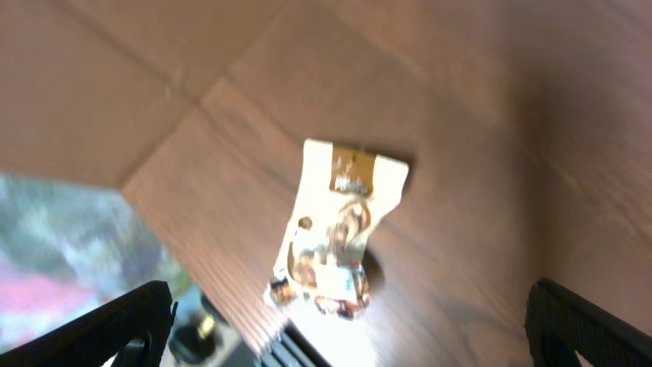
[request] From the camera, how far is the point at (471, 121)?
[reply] The camera is 45.1 cm from the point at (471, 121).
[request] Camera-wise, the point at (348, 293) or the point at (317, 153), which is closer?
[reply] The point at (348, 293) is closer.
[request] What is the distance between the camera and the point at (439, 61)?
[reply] That's 47.3 cm.
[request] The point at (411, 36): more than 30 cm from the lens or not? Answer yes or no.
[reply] Yes
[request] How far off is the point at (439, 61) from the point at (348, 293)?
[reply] 34.3 cm or so.
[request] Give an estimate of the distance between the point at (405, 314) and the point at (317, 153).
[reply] The distance is about 24.6 cm.
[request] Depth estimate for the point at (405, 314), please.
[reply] Maybe 42.9 cm.
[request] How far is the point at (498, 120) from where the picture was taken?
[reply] 44.5 cm or so.
